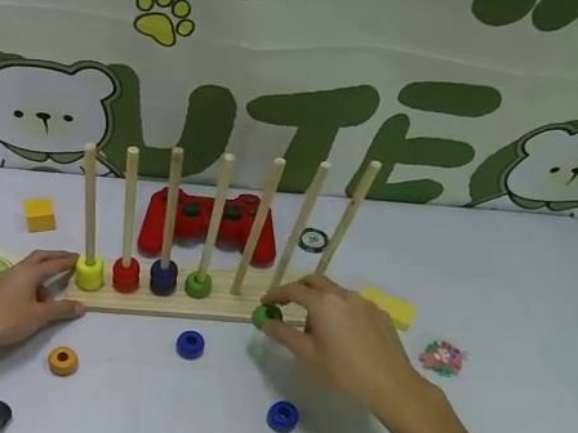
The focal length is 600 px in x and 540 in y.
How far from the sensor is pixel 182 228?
26.94 inches

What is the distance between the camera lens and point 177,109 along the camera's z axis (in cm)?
66.6

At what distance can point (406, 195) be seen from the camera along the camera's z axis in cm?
81.3

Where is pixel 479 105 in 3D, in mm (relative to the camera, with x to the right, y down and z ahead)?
(192, -125, 709)

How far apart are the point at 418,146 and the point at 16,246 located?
47.4cm

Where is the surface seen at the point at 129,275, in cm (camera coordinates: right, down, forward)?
(-15.9, 6.4, 58.6)

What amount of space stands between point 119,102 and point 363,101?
0.858ft

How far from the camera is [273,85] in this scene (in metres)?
0.641

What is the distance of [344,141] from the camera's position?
730 mm

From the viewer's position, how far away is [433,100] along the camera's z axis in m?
0.705

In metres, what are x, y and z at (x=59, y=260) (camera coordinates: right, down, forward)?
(-0.231, 0.046, 0.578)

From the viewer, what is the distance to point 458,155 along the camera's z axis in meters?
0.764

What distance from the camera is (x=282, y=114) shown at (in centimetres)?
67.0

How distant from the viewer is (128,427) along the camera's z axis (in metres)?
0.504
